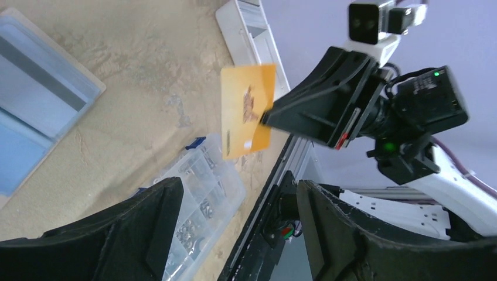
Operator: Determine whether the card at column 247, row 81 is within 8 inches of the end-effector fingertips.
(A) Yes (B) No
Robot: A
